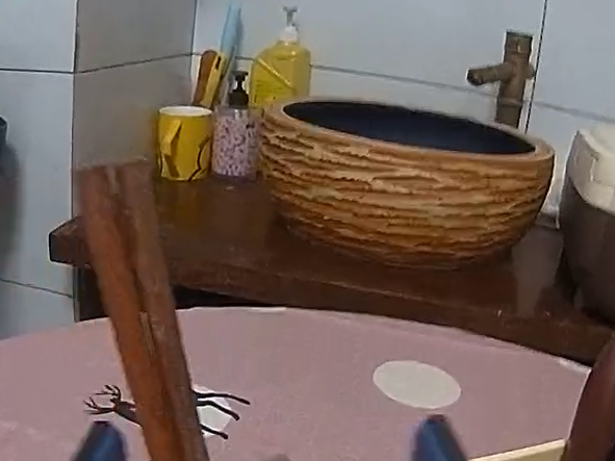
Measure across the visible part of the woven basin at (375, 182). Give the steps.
Real span ≈ 33.4 cm
Opposite edges: (262, 161), (539, 210)
Apparent span = √((539 - 262)² + (210 - 161)²) = 281 px
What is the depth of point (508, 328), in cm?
62.9
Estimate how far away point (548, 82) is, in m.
0.960
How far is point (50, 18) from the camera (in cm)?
70.1
